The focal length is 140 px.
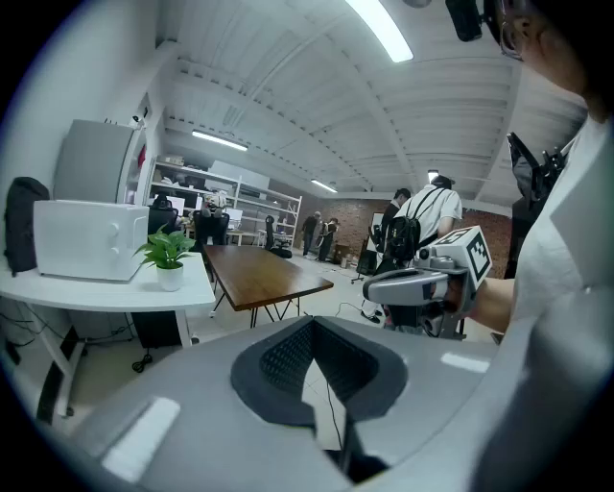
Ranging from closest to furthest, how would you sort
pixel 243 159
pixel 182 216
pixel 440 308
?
pixel 440 308 < pixel 182 216 < pixel 243 159

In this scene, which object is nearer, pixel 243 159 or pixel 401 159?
pixel 401 159

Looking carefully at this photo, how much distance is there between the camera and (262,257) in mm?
1189

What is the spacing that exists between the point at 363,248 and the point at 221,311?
13.168 feet

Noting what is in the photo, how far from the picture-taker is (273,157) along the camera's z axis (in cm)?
373.3

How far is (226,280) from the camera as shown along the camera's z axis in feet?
2.063

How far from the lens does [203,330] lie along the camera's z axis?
3.481ft

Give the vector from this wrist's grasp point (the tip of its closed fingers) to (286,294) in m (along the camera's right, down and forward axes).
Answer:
(-0.117, 0.167, 0.527)

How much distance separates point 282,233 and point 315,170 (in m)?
2.253

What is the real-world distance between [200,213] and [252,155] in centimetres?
268.8

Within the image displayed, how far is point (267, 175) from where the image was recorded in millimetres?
4276

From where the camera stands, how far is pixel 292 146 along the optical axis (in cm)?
311.0

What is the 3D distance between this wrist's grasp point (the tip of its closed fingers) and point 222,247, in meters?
1.357

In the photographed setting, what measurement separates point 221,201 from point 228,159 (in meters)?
2.463

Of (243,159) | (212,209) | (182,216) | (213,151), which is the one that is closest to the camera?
(212,209)

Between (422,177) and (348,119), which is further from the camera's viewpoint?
(422,177)

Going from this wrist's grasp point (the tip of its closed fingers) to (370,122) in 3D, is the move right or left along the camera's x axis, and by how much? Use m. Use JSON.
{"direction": "right", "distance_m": 0.967}

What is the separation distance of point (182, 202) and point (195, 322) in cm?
240.0

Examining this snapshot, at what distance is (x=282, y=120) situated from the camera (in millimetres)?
2158

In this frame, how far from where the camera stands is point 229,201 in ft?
10.775

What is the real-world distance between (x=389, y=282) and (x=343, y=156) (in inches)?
150.20

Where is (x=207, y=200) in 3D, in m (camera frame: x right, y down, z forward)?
(-1.347, -0.598, 1.637)

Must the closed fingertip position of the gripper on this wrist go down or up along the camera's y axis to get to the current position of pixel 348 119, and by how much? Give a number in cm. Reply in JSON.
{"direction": "up", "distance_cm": 213.1}

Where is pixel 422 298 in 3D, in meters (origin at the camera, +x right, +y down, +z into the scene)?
(0.135, 0.063, 0.145)

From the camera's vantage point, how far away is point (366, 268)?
4.242m

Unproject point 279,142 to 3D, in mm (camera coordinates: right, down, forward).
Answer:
(-734, -2460, 3014)

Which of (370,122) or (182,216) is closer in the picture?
(370,122)
